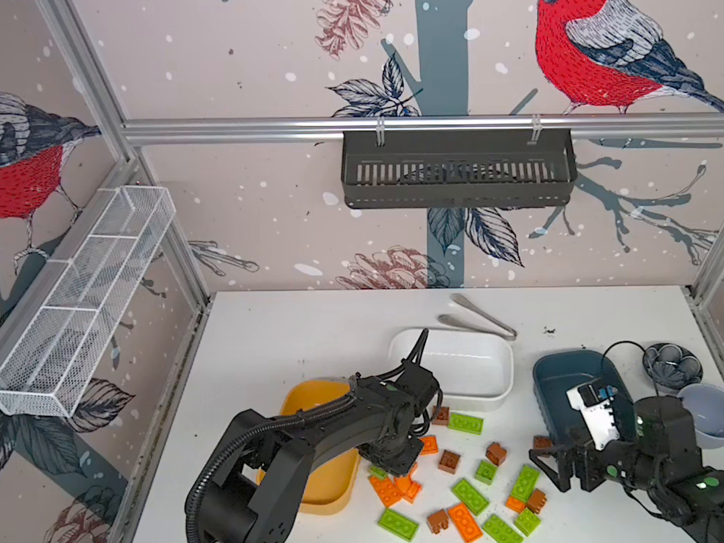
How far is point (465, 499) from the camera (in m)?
0.913
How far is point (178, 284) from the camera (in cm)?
122.3
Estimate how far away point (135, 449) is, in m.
1.023
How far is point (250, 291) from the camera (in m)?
1.291
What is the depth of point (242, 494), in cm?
50.7
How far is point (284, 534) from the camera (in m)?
0.536
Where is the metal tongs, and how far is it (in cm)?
(473, 316), 121.4 cm
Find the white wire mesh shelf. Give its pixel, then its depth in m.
(79, 300), 0.806 m
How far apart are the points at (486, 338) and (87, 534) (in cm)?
79.4
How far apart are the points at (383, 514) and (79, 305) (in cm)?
58.4
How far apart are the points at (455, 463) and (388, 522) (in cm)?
15.7
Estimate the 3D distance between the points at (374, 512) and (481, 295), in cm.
57.2
